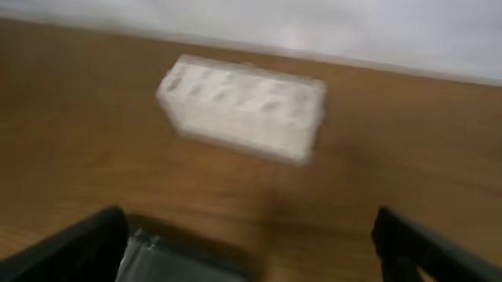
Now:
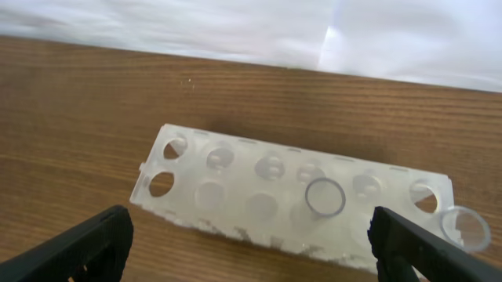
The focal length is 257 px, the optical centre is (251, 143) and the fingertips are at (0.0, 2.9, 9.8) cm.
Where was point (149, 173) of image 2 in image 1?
[169, 78]
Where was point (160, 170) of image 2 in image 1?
[176, 77]
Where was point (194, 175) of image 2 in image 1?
[192, 79]
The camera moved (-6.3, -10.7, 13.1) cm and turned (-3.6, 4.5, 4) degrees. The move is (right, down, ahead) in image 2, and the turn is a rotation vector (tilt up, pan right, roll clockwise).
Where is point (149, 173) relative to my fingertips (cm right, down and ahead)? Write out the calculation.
Same point in image 1: (169, 78)
Lens distortion: small
Corrected for the turn = (169, 78) rotated by (3.6, -4.5, -4) degrees = (139, 65)
Disparity in y = 65 - 173 = -108 px
Pixels from centre = 65 - 143 = -78 px
Depth = (focal length * move down - pixels from centre * move ahead) / disparity = (257 * (-10.7) - (-78) * 13.1) / (-108) = (-2749.9 - (-1021.8)) / (-108) = -1728.1 / (-108) = 16.0 cm
Right of the camera = (x - centre x) * depth / focal length = (149 - 251) * 16.0 / 257 = -6.4 cm
Down from the camera = (y - centre y) * depth / focal length = (173 - 143) * 16.0 / 257 = 1.9 cm
Offset = (right, down, depth) - fingertips = (-6.4, 1.9, 16.0) - (0.0, 2.9, 9.8) = (-6.4, -1.0, 6.2) cm
Would the fingertips close on that exact spot? no
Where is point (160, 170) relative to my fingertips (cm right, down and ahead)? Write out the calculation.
Same point in image 1: (176, 77)
Lens distortion: small
Corrected for the turn = (176, 77) rotated by (3.6, -4.5, -4) degrees = (147, 64)
Disparity in y = 64 - 170 = -106 px
Pixels from centre = 64 - 143 = -79 px
Depth = (focal length * move down - pixels from centre * move ahead) / disparity = (257 * (-10.7) - (-79) * 13.1) / (-106) = (-2749.9 - (-1034.9)) / (-106) = -1715 / (-106) = 16.2 cm
Right of the camera = (x - centre x) * depth / focal length = (160 - 251) * 16.2 / 257 = -5.7 cm
Down from the camera = (y - centre y) * depth / focal length = (170 - 143) * 16.2 / 257 = 1.7 cm
Offset = (right, down, depth) - fingertips = (-5.7, 1.7, 16.2) - (0.0, 2.9, 9.8) = (-5.7, -1.2, 6.4) cm
Would the fingertips close on that exact spot? no
